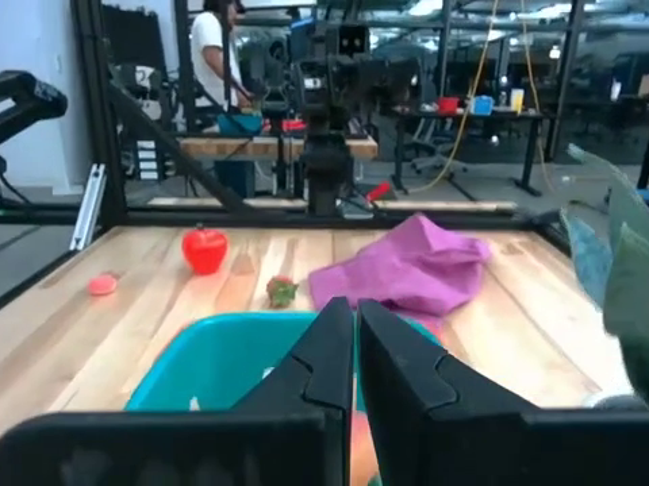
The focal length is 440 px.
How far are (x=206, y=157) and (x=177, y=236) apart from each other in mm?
1103

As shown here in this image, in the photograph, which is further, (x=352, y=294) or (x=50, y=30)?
(x=50, y=30)

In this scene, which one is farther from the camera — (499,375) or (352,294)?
(352,294)

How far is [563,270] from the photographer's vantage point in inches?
23.89

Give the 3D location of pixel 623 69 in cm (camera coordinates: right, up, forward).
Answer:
(272.9, 158.2, 398.4)

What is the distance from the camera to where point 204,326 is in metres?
0.289

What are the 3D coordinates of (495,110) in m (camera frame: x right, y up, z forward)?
(1.433, 1.116, 3.685)

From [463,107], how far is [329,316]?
13.200 feet

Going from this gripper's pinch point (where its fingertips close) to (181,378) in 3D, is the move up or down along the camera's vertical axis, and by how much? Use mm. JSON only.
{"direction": "down", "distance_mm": 60}

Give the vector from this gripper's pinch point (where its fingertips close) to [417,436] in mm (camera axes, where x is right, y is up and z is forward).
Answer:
(3, -9, -48)

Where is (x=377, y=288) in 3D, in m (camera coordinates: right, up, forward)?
(0.061, -0.051, 0.503)

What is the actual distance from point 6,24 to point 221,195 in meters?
3.542

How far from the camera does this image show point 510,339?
448mm

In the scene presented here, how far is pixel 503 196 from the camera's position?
361.5cm

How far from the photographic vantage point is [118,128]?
71.6cm

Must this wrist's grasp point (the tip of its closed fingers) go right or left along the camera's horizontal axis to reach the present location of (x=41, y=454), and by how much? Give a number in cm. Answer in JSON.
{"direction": "left", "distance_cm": 3.3}

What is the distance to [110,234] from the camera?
71.2 cm

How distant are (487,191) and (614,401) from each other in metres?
3.728

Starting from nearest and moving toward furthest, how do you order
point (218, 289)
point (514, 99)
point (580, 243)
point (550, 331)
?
point (580, 243), point (550, 331), point (218, 289), point (514, 99)

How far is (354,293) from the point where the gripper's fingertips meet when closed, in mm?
404

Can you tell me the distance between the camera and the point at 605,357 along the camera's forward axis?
0.421 m

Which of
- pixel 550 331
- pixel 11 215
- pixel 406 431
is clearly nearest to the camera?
pixel 406 431

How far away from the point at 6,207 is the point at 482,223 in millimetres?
839

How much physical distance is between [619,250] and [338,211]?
63.4 cm

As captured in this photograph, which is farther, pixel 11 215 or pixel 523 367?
pixel 11 215

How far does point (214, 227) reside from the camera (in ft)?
2.496

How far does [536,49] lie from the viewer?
158.43 inches
